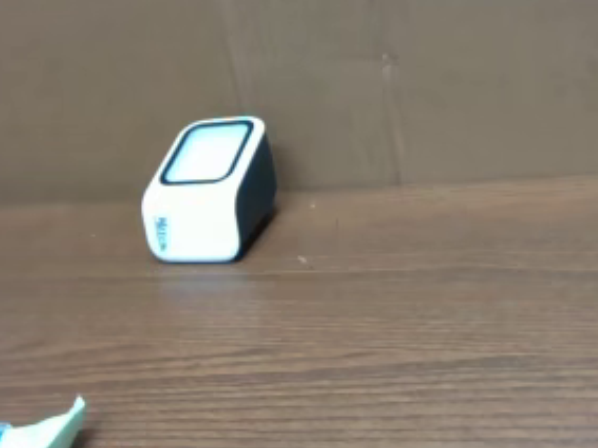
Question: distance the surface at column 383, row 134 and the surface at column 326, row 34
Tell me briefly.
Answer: Straight line: 4.1in.

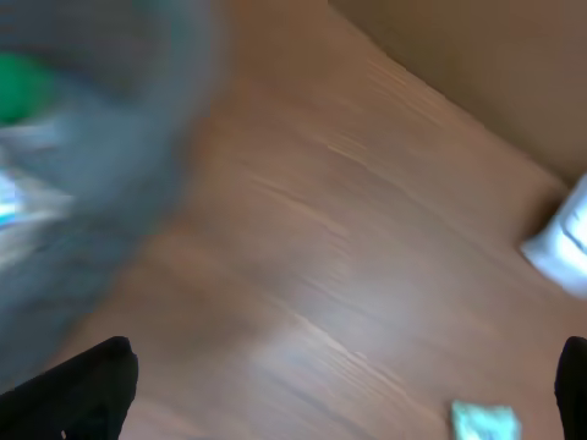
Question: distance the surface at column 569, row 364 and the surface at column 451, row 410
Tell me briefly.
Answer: Straight line: 18.4in.

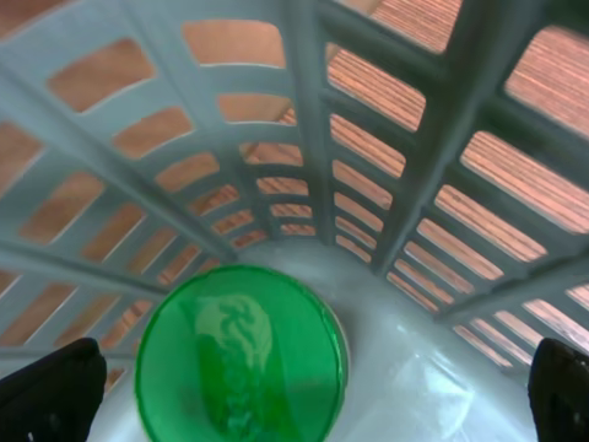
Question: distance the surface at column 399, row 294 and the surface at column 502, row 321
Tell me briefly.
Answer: Straight line: 2.5in.

